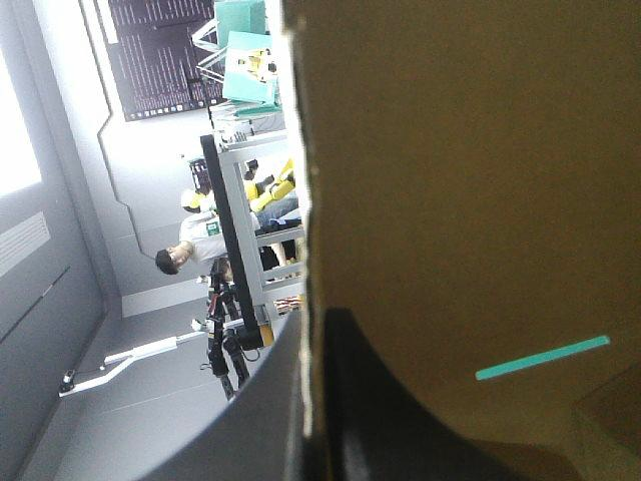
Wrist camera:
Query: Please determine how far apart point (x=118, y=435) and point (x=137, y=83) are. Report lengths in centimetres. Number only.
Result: 323.4
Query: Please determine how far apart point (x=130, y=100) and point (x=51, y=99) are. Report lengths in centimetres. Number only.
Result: 71.3
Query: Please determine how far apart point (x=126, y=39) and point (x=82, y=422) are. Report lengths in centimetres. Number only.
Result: 347.8
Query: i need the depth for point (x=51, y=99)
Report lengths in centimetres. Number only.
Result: 483.2
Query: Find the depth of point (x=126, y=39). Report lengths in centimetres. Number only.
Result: 487.2
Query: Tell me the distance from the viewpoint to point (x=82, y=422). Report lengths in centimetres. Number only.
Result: 395.6
